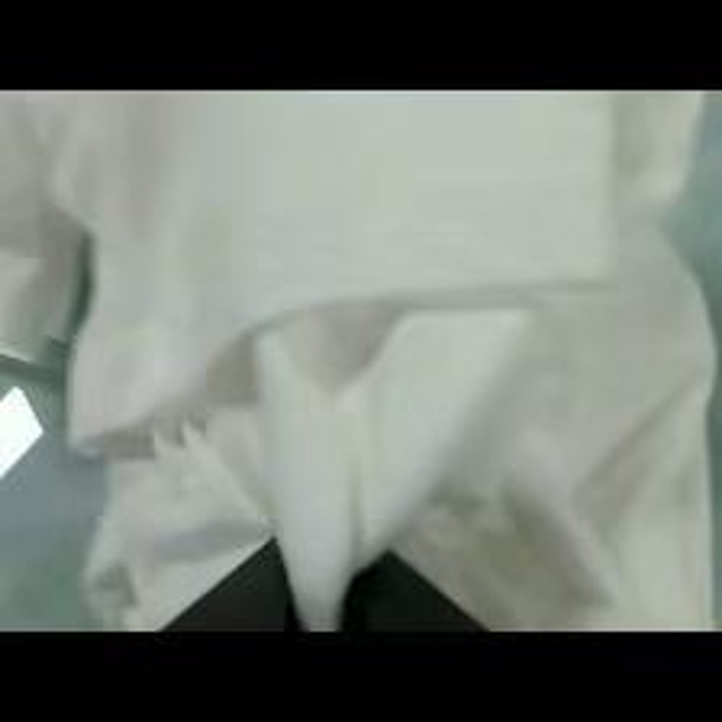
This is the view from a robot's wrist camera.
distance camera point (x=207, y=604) Estimated at 14.1 centimeters.
